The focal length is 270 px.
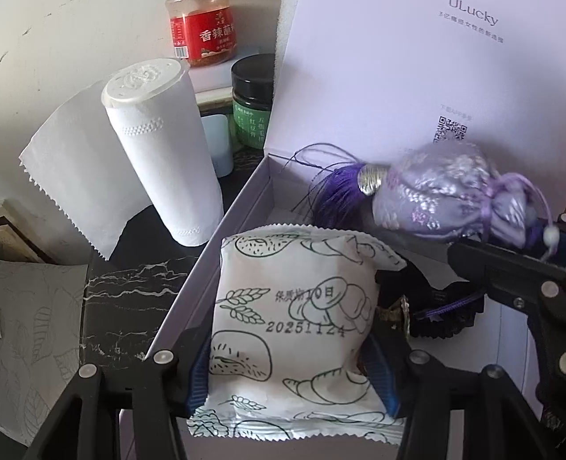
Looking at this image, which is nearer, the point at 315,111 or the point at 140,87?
the point at 140,87

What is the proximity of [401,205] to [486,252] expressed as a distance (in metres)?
0.040

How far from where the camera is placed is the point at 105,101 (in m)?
0.107

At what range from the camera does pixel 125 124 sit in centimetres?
11.1

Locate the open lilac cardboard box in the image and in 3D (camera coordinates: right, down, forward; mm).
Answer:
(226, 227), at (-33, -1, 154)

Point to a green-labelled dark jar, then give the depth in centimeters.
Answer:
[252, 103], 21.8 centimeters

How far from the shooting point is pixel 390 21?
0.120 meters

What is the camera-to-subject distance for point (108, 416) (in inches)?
2.04

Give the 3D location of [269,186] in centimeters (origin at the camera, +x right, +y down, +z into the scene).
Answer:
(-1.0, -3.1, 19.2)

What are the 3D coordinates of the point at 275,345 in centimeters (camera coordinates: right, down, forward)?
(-0.2, 3.4, 7.6)

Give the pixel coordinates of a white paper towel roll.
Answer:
[164,152]

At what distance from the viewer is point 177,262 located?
20.3cm

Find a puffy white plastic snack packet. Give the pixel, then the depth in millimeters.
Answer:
(296, 325), 78 millimeters

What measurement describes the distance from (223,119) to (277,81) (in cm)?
10.6

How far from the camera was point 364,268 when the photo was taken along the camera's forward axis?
92mm

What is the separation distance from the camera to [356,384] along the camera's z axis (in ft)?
0.237

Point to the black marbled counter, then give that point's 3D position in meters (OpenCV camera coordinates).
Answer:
(133, 280), at (-0.121, 0.041, 0.193)

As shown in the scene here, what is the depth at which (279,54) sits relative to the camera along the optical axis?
0.514 feet

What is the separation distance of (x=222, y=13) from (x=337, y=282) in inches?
10.98

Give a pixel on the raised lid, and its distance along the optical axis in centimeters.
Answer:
(429,54), 12.0 centimeters

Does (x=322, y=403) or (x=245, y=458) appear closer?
(x=322, y=403)

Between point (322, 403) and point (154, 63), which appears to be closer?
point (322, 403)

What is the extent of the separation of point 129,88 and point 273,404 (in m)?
0.152
